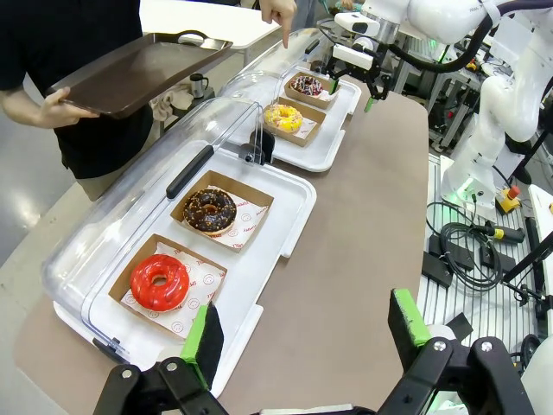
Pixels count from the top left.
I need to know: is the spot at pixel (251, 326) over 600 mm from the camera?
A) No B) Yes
A)
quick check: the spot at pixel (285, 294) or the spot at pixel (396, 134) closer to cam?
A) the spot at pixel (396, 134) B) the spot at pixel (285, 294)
B)
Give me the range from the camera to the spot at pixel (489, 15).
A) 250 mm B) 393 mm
B)
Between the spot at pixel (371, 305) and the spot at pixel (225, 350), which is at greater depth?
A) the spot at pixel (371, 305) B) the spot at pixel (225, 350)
A)
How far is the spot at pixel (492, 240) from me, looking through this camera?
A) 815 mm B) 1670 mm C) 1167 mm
A)
